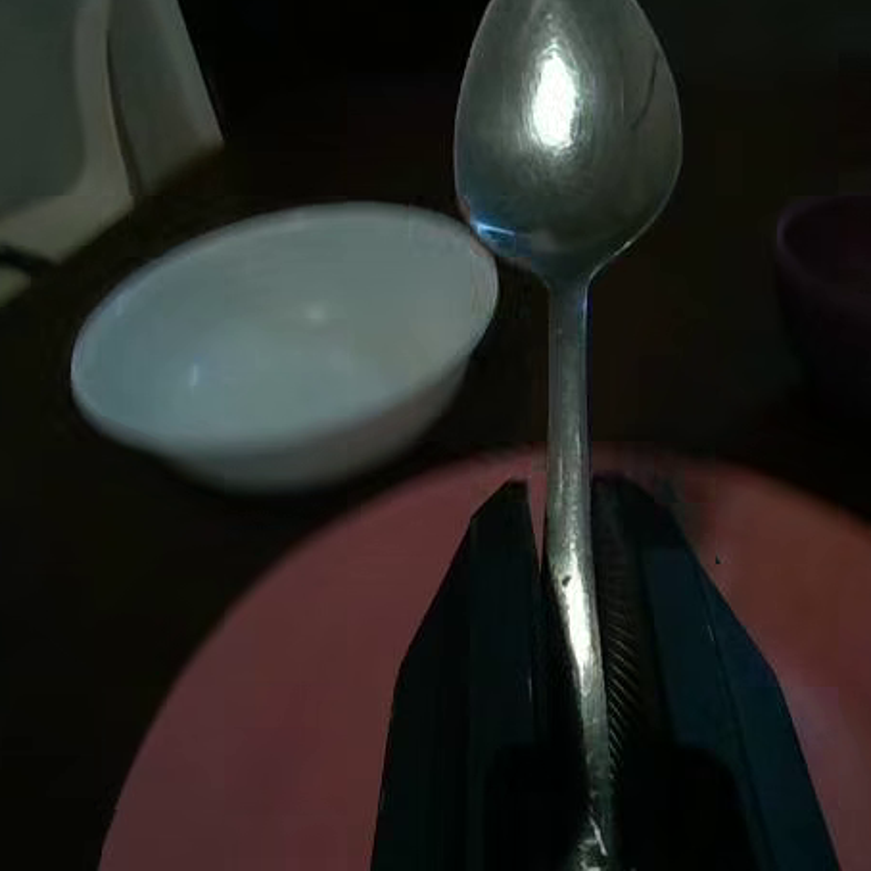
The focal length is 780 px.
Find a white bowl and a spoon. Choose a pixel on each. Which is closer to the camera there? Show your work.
White bowl: at (281, 353), depth ≈ 31.7 cm
Spoon: at (566, 137), depth ≈ 12.1 cm
Compare the depths: 12.1 < 31.7
Closer: spoon
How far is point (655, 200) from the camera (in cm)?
12.6
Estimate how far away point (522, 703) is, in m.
0.07
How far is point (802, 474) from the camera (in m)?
0.25
